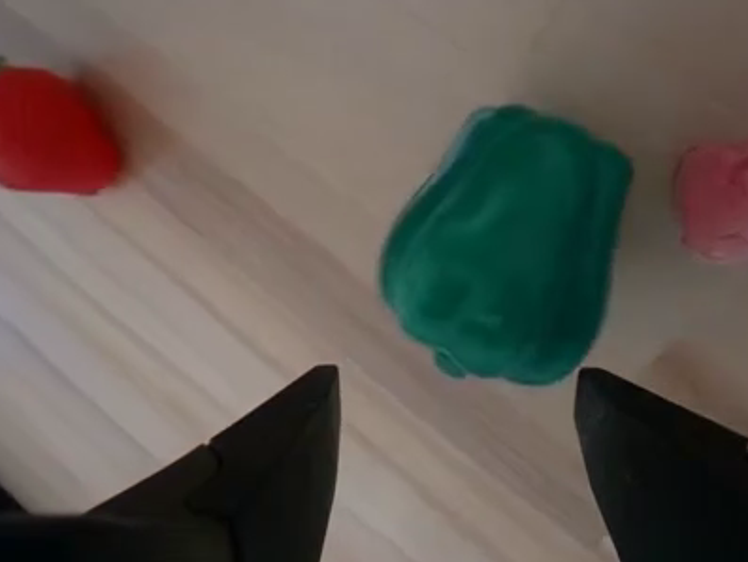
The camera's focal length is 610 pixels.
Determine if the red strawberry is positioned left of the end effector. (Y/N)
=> Y
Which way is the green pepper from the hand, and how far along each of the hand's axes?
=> right 0.7 cm, up 2.8 cm, forward 0.5 cm
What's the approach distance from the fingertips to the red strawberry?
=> 8.9 cm
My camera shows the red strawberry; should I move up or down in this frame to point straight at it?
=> up
